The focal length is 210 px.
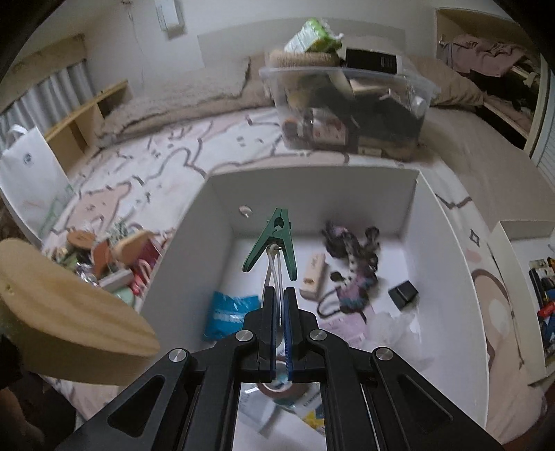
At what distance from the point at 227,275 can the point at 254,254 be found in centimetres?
17.2

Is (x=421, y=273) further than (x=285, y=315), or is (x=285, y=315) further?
(x=421, y=273)

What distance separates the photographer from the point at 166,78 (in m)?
0.92

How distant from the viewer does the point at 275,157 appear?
1.553 feet

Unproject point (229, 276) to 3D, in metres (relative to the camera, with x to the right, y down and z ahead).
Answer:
(-0.069, 0.052, 0.290)

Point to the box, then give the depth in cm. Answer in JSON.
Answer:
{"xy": [447, 264], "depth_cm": 15.0}

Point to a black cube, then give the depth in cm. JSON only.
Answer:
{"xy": [402, 295], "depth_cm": 20.9}

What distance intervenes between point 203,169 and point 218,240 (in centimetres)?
27.7

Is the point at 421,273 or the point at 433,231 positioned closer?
the point at 433,231

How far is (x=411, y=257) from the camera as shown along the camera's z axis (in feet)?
0.80

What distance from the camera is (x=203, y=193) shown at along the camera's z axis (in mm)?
243

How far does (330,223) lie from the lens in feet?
0.85

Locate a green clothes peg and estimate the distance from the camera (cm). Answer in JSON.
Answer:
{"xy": [274, 238], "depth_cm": 13.7}

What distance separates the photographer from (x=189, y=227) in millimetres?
217

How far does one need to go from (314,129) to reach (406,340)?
0.44 meters

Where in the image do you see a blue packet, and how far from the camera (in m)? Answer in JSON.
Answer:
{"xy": [227, 312], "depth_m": 0.238}

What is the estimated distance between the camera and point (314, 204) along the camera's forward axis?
0.888 ft

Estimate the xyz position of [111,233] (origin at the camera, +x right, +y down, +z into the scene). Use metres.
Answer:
(-0.357, -0.011, 0.352)

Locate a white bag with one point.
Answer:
(31,187)

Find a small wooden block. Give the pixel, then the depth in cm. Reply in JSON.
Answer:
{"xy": [314, 276], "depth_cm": 24.8}

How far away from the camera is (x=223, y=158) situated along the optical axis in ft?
1.63

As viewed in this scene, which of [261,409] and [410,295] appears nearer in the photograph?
[261,409]

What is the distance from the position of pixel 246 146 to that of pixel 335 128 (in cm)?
23.4
